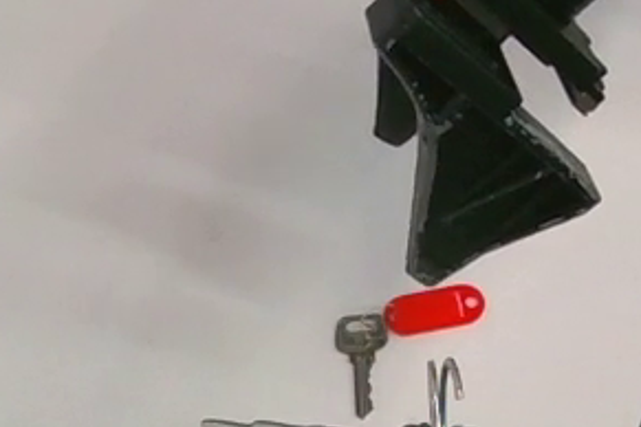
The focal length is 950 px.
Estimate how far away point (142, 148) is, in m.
0.511
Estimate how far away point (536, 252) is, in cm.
47.7
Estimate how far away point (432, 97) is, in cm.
29.5
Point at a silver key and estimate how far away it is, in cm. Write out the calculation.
Location: (360, 329)
Edge pixels: (361, 315), (361, 417)
Size in pixels = 417 − 315 = 102 px
True size ≈ 5.0 cm
Distance from the camera = focal length × true size / size in pixels = 950 × 5.0 / 102 = 46.6 cm
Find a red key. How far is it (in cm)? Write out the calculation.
Location: (437, 309)
Edge pixels: (384, 320), (483, 300)
Size in pixels = √((483 − 384)² + (320 − 300)²) = 101 px
True size ≈ 4.9 cm
Distance from the camera = focal length × true size / size in pixels = 950 × 4.9 / 101 = 46.1 cm
